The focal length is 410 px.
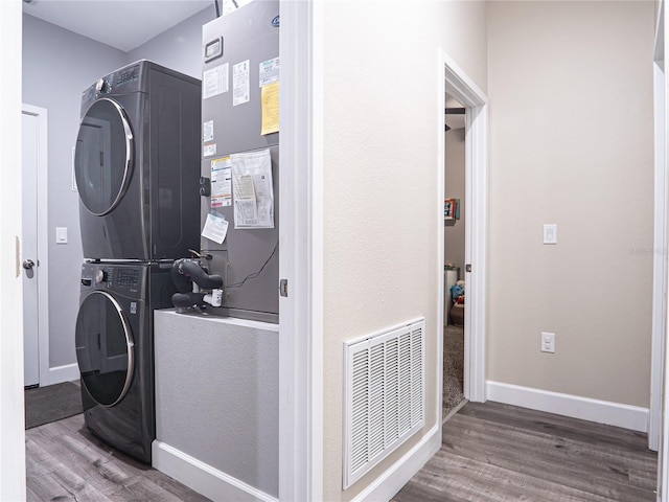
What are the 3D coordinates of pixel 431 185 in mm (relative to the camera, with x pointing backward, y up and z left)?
(-2062, 326, -482)

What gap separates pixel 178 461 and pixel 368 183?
1.44m

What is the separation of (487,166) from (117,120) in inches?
87.6

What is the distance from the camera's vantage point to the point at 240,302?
1694 millimetres

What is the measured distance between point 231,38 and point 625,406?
2.85 metres

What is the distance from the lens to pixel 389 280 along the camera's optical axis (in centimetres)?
171

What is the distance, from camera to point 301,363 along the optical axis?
129cm

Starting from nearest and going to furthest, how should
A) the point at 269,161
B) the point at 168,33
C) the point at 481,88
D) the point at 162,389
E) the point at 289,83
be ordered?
1. the point at 289,83
2. the point at 269,161
3. the point at 162,389
4. the point at 481,88
5. the point at 168,33

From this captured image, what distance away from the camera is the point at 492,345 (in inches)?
111

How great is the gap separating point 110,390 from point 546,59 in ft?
10.3

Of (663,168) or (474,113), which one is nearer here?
(663,168)

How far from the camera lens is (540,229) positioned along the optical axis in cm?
265

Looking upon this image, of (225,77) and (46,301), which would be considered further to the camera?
(46,301)

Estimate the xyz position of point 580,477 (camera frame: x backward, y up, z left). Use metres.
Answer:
(-1.88, -1.03, -1.12)

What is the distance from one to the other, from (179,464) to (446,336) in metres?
3.50

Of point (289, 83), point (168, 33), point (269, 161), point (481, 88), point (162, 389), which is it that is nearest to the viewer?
point (289, 83)

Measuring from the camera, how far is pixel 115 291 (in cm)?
199

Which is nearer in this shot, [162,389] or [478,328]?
[162,389]

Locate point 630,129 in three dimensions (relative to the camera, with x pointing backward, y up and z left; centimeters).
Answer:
(-237, 70, -170)

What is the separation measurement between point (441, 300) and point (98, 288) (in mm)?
1741

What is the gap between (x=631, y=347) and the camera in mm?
2385

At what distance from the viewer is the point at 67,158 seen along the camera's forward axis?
3244 mm

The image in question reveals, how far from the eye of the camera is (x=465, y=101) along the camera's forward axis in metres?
2.68
